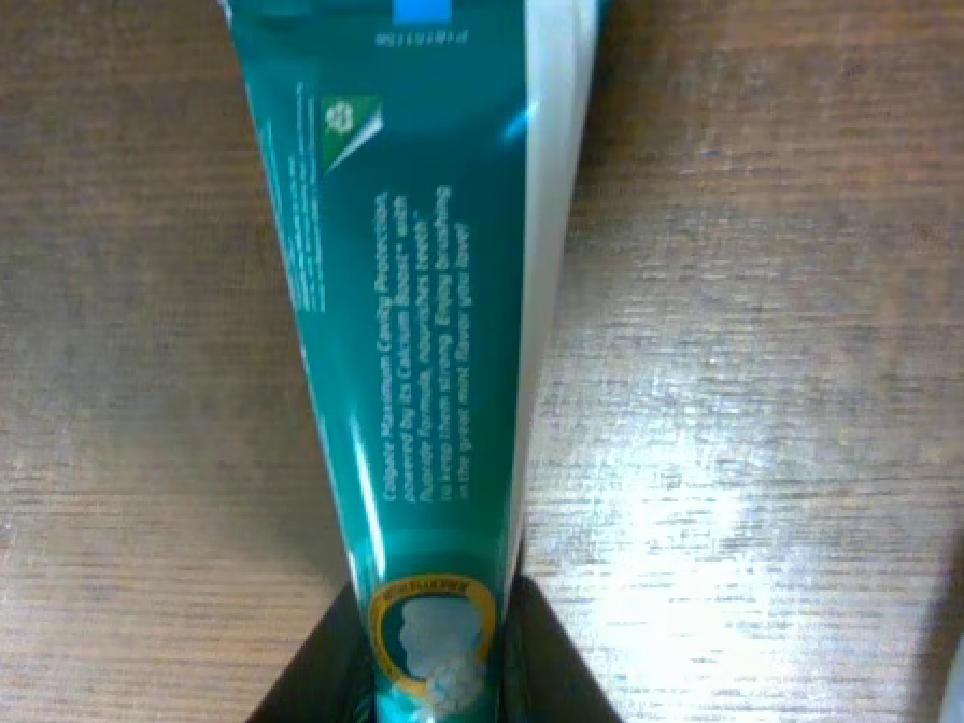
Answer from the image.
Euclidean distance, fingertips → the green packet at pixel (418, 76)? Reply in plain English. About 70 millimeters.
